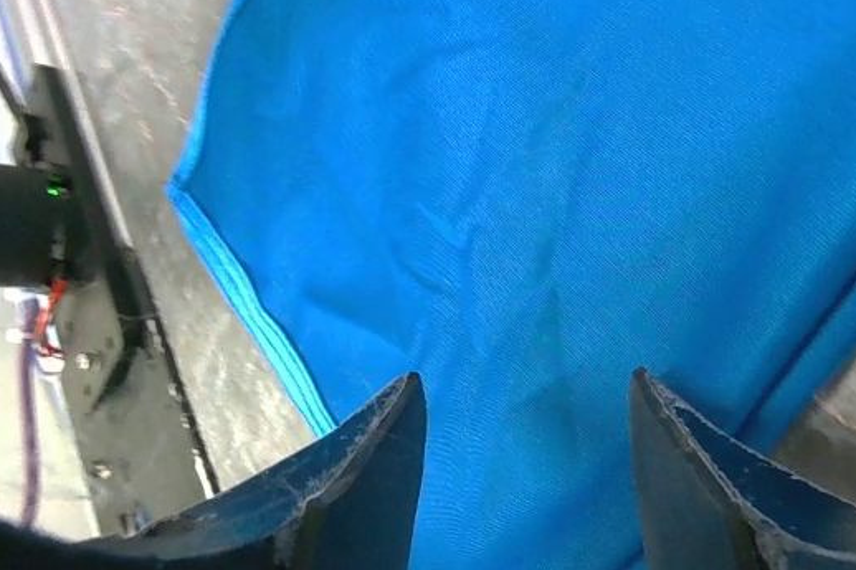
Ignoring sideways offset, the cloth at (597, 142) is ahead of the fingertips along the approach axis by 50 millimeters.
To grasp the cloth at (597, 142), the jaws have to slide right.
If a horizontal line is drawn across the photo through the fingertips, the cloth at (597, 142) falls above it.
